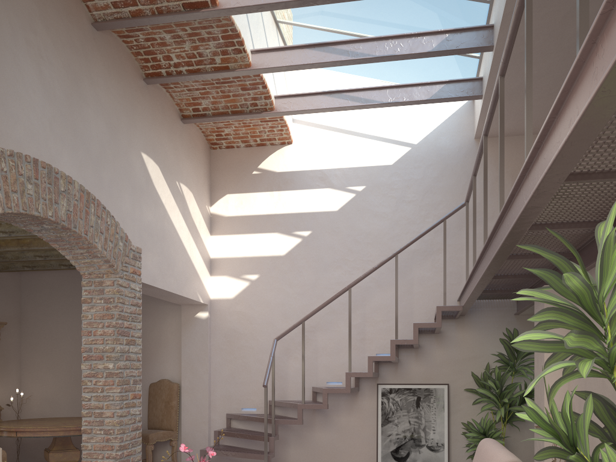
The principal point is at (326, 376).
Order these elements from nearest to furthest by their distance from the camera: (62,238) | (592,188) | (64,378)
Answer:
(592,188), (62,238), (64,378)

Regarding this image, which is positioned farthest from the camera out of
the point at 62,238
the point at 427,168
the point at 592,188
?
the point at 427,168

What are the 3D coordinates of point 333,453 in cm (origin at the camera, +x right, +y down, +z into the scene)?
(9, 101, 717)

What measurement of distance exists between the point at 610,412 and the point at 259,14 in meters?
5.65

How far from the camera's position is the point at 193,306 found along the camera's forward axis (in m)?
7.41

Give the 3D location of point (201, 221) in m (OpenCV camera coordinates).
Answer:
(-1.64, -2.04, 7.15)

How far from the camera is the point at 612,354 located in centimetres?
182

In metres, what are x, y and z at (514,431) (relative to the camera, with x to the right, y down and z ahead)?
(2.33, 0.68, 6.79)

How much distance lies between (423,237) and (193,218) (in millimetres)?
2936

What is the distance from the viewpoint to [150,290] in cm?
618

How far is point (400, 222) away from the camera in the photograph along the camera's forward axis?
7.03m

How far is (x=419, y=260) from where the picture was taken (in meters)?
6.98

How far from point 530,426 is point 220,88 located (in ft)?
17.6

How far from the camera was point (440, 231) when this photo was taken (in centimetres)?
694

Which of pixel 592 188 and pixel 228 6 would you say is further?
pixel 228 6

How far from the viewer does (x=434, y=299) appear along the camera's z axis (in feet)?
22.8

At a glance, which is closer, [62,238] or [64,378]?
[62,238]

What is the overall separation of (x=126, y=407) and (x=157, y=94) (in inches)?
135

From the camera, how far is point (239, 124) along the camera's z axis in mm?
6921

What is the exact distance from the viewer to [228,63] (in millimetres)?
5449

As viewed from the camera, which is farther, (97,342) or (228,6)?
(97,342)

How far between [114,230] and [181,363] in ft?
8.64

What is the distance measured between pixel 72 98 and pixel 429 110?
4351 millimetres
